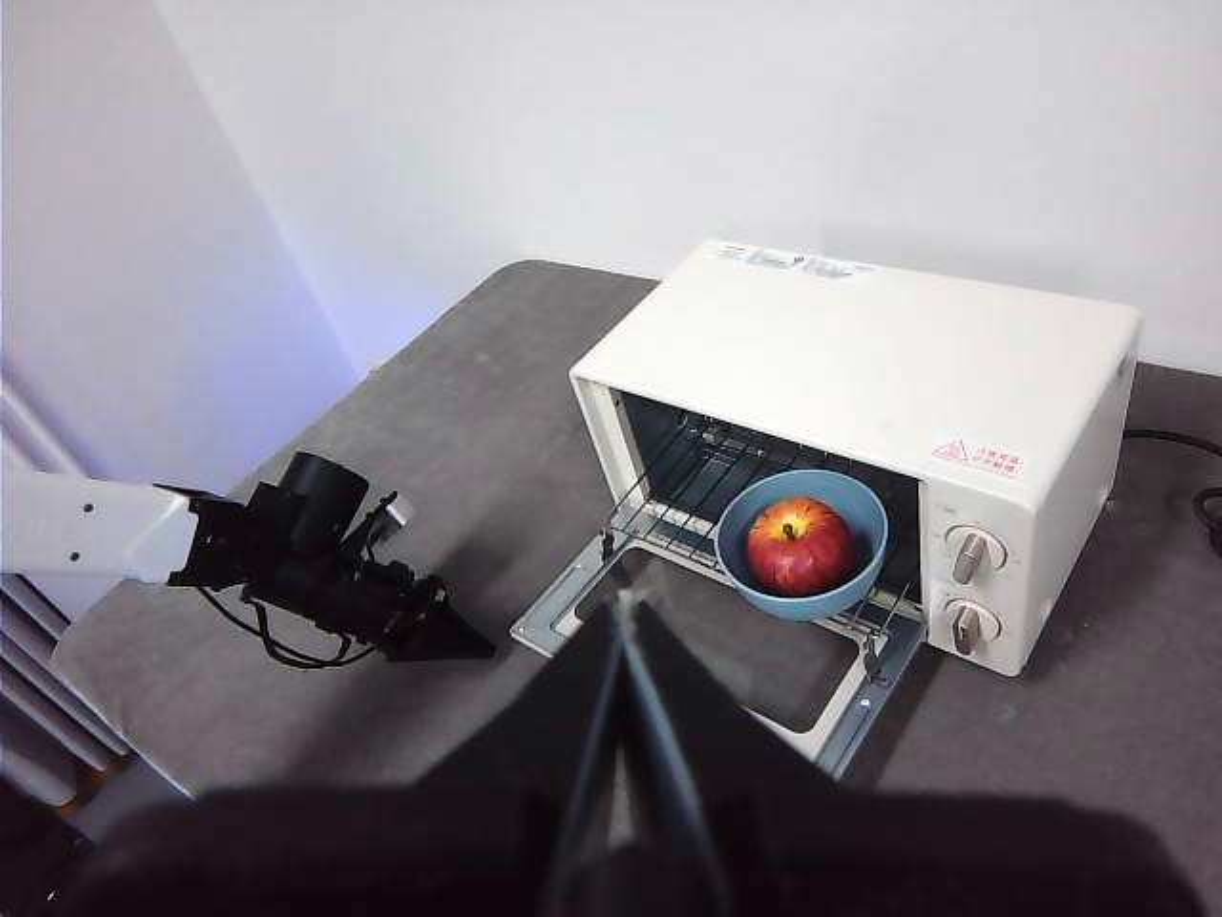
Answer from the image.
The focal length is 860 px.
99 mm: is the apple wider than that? No
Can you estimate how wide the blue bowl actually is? Approximately 118 mm
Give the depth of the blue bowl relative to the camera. Approximately 619 mm
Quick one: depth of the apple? Approximately 579 mm
